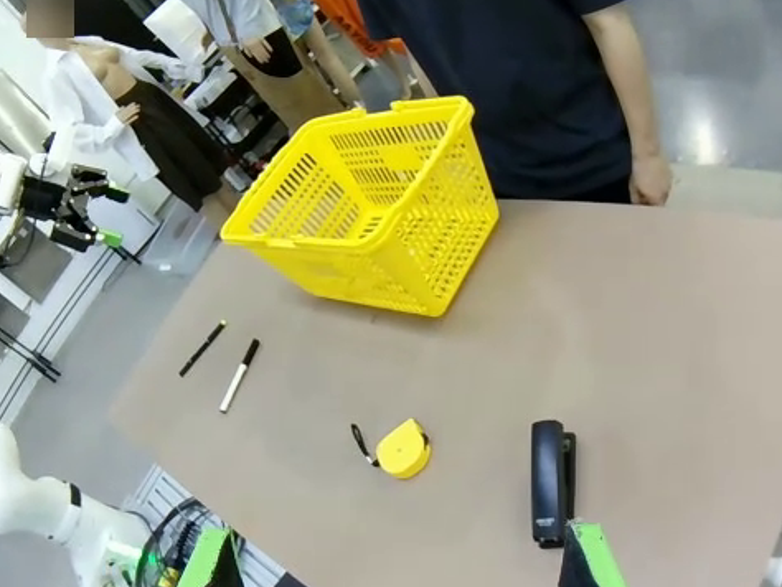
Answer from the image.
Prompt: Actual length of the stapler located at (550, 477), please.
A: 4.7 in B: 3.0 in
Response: A

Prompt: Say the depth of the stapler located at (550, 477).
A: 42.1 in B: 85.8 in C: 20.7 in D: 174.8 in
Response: C

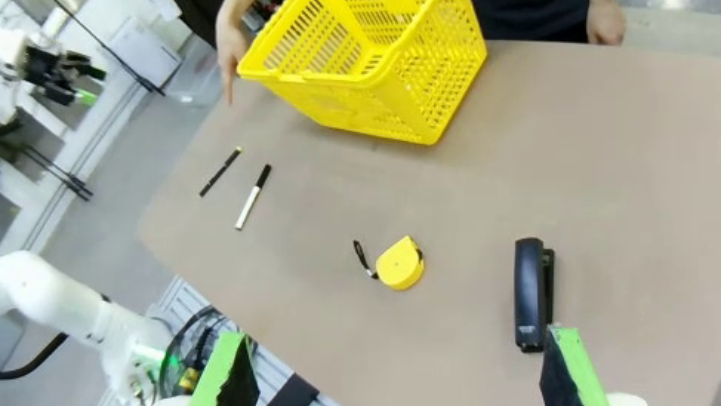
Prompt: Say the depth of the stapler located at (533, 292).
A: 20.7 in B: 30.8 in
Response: A

